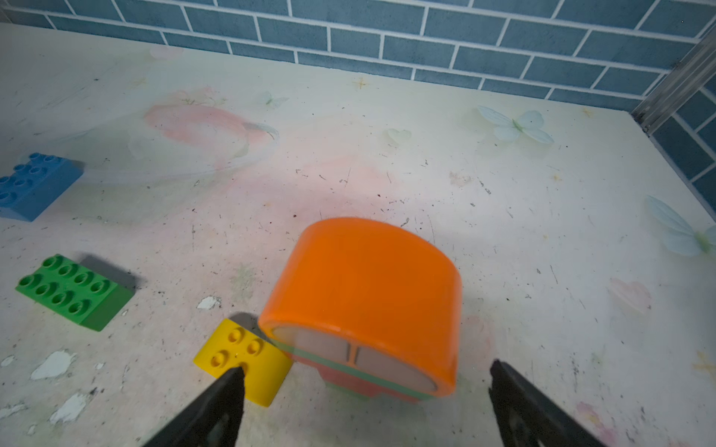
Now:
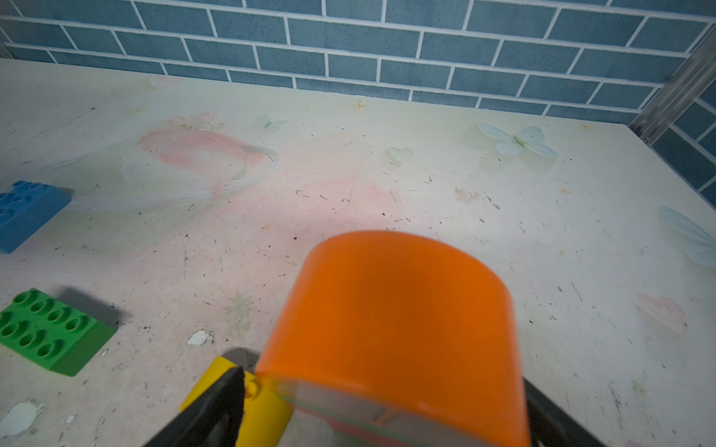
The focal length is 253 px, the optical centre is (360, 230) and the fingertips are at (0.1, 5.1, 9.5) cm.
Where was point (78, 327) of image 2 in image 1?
[102, 289]
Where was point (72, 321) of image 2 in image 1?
[95, 284]
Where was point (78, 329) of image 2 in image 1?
[101, 291]
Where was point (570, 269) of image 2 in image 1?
[551, 253]
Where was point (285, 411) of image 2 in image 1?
[285, 363]
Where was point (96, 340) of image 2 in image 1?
[117, 301]
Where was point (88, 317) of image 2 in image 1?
[109, 281]
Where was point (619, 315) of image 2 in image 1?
[590, 296]
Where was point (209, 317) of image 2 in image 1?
[216, 285]
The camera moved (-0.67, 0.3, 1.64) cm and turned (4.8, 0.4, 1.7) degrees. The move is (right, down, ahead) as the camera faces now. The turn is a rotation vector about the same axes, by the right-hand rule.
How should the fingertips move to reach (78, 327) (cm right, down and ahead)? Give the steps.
In image 1: (102, 289)
Lens distortion: small
Without the rotation = (102, 289) rotated by (-4.8, -0.4, -1.7) degrees = (94, 320)
Shift in x = 94 − 78 = 16 px
Pixels from centre = 94 − 360 = -266 px
Depth = (focal length × move right − pixels from centre × move ahead) ÷ shift = (253 × (-0.67) − (-266) × 1.64) ÷ 16 = (-169.51 − (-436.24)) ÷ 16 = 266.73 ÷ 16 = 16.7 cm
Right of the camera ≈ -18.7 cm
Down from the camera ≈ 5.9 cm
Offset = (right, down, depth) − fingertips = (-18.7, 5.9, 16.7) − (0.1, 5.1, 9.5) = (-18.8, 0.8, 7.2) cm
Is that point where the fingertips would close? no
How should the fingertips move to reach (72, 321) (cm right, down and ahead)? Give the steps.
In image 1: (95, 284)
Lens distortion: small, but non-square pixels can throw off triangulation
Estimated depth ≈ 17.1 cm
Right of the camera ≈ -19.6 cm
Down from the camera ≈ 5.7 cm
Offset = (right, down, depth) − fingertips = (-19.6, 5.7, 17.1) − (0.1, 5.1, 9.5) = (-19.7, 0.6, 7.6) cm
Is that point where the fingertips would close? no
